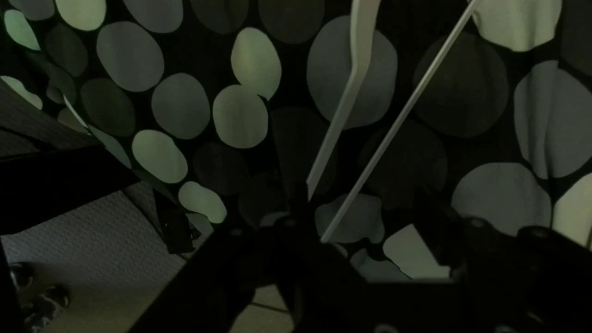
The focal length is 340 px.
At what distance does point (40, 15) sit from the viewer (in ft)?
0.909

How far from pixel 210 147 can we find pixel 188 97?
47mm

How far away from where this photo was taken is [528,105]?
10.24 inches

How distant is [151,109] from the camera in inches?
11.82

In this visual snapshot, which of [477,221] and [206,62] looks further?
[206,62]

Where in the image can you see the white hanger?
(337, 125)

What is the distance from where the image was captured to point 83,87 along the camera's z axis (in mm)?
299

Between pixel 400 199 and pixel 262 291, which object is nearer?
pixel 400 199

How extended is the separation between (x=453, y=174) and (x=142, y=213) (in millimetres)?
1072

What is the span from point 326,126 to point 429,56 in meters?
0.097

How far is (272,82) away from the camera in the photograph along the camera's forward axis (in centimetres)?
27.8

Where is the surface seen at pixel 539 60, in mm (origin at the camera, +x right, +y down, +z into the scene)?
(178, -80, 251)

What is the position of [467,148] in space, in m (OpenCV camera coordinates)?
(0.138, -0.016, 0.278)

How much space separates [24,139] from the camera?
1091 millimetres

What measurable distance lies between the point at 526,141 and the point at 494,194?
4.8 cm

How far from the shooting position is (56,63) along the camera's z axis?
295 mm

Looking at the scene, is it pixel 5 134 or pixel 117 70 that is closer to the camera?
pixel 117 70

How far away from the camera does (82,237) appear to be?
115.5 cm
